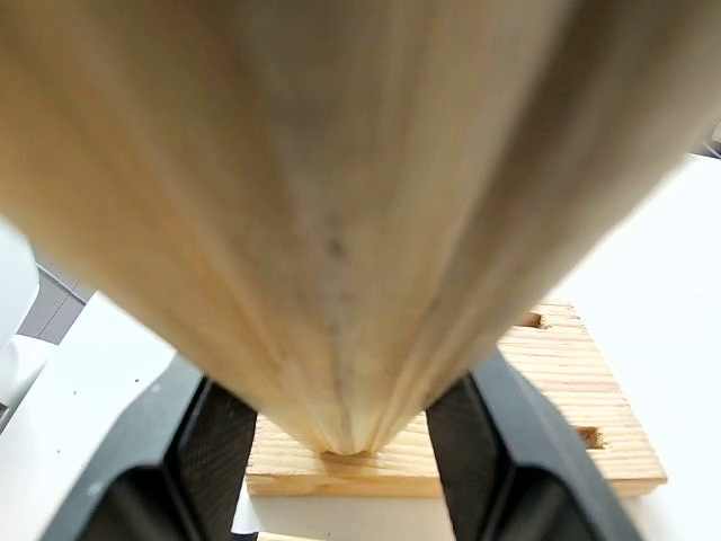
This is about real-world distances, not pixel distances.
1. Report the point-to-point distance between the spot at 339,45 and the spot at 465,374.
I'd say 56mm.
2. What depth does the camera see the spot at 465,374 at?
Estimated at 66mm.
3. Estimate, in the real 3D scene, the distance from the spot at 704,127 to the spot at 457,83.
Roughly 35mm.
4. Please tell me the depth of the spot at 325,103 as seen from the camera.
39mm.
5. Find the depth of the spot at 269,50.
The spot at 269,50 sits about 38mm away.
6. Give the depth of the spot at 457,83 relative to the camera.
Maybe 39mm.
